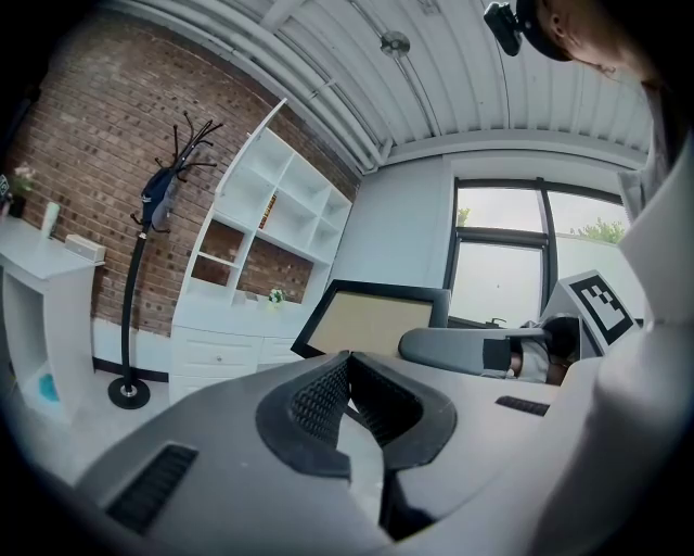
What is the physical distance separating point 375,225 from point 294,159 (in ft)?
3.32

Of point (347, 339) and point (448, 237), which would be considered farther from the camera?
point (448, 237)

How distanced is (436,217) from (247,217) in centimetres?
156.8

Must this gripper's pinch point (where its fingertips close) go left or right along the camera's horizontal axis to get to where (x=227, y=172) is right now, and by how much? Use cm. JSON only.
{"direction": "left", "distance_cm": 51.4}

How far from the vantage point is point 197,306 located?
63.9 centimetres

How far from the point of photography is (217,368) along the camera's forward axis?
53.4cm

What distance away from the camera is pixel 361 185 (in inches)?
80.75

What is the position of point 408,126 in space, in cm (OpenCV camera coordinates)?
(67.5, -170.2, 143.9)

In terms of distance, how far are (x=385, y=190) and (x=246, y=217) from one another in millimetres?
1496

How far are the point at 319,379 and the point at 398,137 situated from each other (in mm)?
2396

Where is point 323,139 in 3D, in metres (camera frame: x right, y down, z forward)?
(-0.287, -1.515, 1.520)

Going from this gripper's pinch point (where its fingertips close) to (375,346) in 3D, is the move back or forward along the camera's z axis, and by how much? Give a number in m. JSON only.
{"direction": "forward", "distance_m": 0.029}

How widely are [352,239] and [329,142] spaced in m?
1.17

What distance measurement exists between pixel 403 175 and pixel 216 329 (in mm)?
2154

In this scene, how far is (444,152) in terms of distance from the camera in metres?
1.40

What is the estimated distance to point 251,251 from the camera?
1.19 meters

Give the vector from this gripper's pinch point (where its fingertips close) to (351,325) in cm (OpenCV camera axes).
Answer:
(-0.5, -0.1, 5.7)

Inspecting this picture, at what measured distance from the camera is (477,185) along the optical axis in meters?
1.44

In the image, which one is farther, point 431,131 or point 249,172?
point 431,131

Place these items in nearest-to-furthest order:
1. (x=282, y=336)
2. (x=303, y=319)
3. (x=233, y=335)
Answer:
1. (x=233, y=335)
2. (x=282, y=336)
3. (x=303, y=319)

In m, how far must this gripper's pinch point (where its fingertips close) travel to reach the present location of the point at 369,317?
0.06

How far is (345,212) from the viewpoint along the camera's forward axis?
1553 mm

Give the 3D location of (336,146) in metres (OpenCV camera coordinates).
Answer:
(-0.146, -1.494, 1.614)

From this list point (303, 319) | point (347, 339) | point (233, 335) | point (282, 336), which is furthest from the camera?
point (303, 319)

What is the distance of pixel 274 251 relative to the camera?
1346mm

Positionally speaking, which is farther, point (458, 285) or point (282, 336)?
point (458, 285)

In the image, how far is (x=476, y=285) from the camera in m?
1.26
